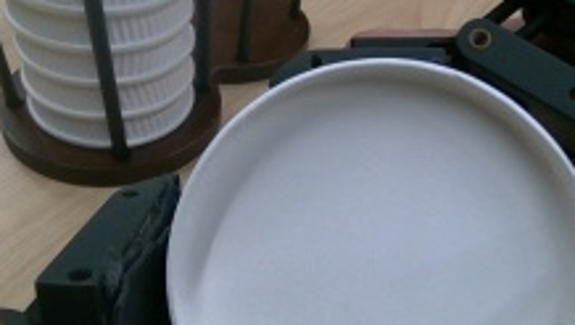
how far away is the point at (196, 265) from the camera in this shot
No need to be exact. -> 87 millimetres
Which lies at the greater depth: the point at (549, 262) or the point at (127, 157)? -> the point at (127, 157)
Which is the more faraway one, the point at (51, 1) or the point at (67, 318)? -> the point at (51, 1)
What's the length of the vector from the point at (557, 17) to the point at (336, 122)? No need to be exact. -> 82 millimetres
